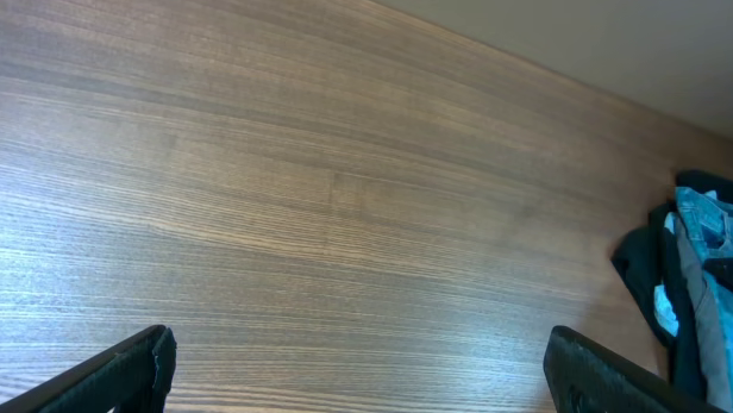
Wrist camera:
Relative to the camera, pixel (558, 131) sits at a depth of 598 mm.
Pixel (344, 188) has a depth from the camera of 425 mm.
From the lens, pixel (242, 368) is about 329 mm away.
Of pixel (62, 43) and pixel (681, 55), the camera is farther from pixel (681, 55).
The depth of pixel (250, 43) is 443 mm.
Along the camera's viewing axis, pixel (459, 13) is 556 mm out.
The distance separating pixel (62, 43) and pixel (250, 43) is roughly 179 mm.
